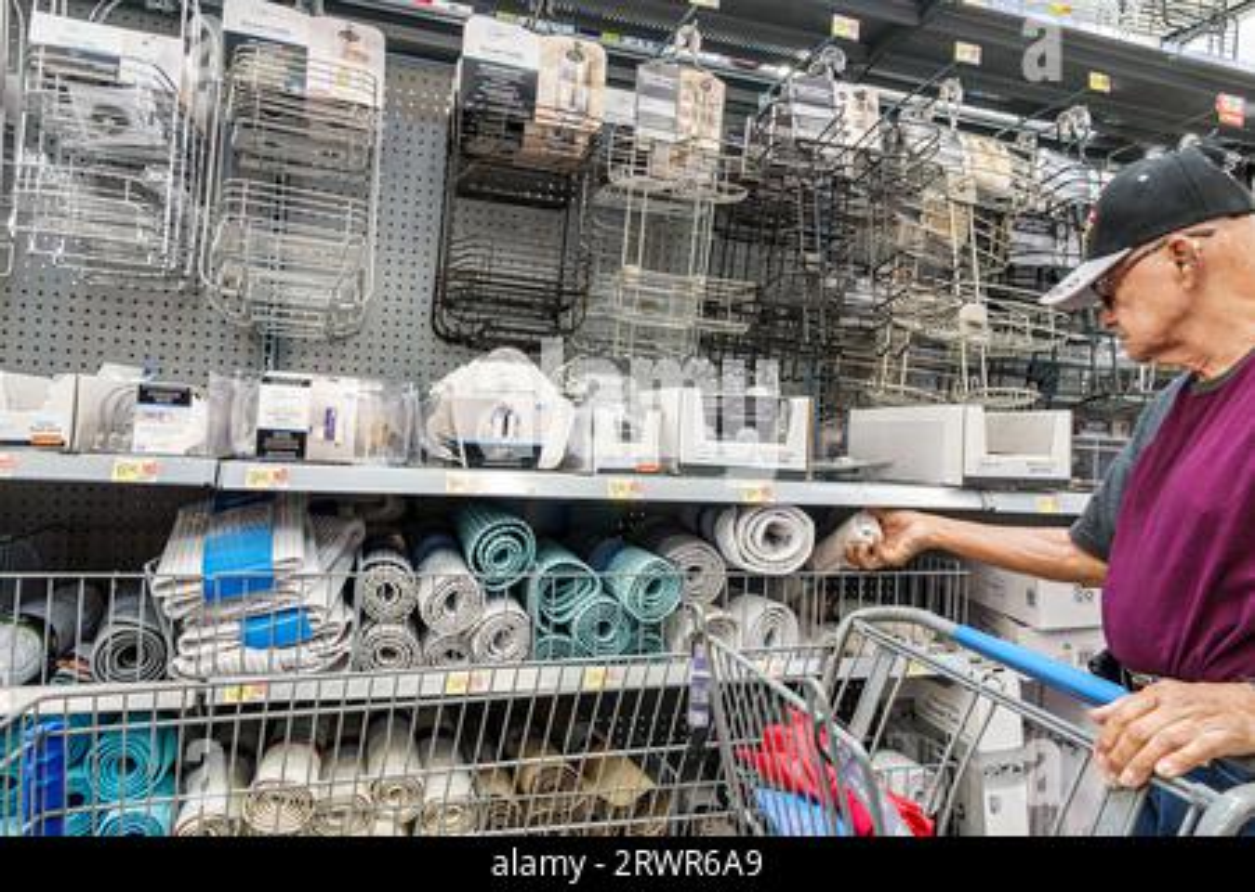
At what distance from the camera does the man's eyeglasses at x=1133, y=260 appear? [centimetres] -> 98.8
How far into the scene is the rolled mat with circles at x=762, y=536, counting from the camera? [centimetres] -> 130.2
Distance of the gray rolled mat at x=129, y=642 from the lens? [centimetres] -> 114.0
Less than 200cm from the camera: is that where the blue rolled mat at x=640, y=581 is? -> Yes
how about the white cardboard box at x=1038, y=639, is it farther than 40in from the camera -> Yes
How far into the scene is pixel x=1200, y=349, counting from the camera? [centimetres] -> 100.3
